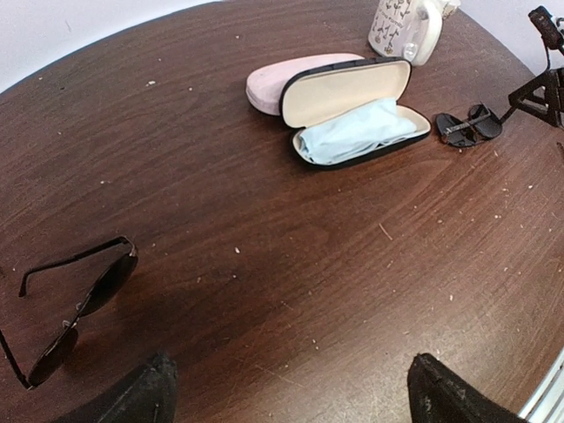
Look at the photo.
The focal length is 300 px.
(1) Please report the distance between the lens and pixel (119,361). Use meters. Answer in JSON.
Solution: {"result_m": 0.189}
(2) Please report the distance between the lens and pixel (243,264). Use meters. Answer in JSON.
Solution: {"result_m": 0.234}
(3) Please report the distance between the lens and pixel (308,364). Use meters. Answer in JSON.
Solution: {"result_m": 0.207}
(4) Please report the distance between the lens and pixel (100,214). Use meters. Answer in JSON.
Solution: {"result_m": 0.236}
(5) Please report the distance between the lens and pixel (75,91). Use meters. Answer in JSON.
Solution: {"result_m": 0.296}
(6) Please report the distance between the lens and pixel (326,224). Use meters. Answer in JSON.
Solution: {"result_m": 0.255}
